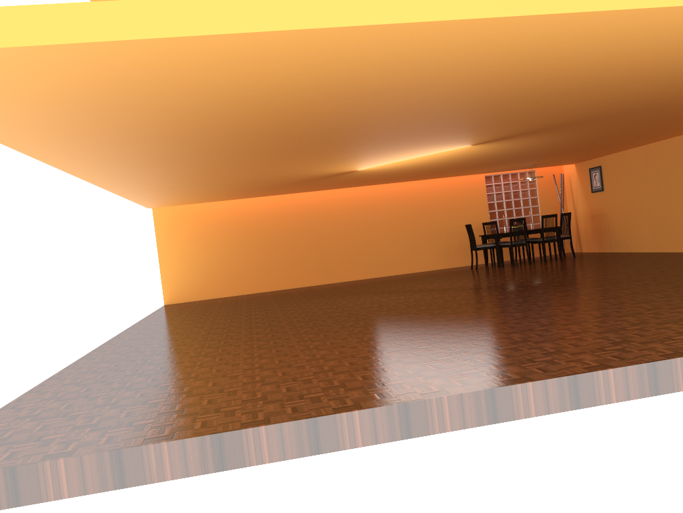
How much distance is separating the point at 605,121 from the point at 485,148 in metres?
1.49

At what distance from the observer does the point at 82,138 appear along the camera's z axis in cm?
425

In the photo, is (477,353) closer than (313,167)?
Yes

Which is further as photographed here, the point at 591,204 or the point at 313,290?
the point at 591,204

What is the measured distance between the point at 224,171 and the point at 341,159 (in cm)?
136

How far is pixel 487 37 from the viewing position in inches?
120

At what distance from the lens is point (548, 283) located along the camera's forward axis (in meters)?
6.84

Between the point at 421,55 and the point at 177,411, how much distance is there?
89.8 inches

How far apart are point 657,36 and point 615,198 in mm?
7545

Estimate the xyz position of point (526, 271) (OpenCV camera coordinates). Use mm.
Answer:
(2741, 222, 8759)

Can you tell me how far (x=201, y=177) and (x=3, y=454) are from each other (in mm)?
4752

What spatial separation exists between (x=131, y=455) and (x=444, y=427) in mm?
1385

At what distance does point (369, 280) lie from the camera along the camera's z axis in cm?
1084

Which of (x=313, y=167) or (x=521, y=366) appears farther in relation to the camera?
(x=313, y=167)

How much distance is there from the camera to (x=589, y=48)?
347 cm

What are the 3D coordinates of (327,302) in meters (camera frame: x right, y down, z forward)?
(-0.18, 0.60, 7.62)

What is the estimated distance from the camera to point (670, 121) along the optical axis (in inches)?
275

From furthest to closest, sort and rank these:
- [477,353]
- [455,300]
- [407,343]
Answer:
[455,300], [407,343], [477,353]

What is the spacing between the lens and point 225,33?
256 centimetres

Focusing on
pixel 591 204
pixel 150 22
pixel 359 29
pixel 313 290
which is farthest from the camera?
pixel 591 204

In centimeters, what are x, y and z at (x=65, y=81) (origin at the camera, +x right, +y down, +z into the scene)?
(-137, -87, 295)

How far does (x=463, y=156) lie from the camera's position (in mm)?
8062

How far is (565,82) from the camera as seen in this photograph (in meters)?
4.28
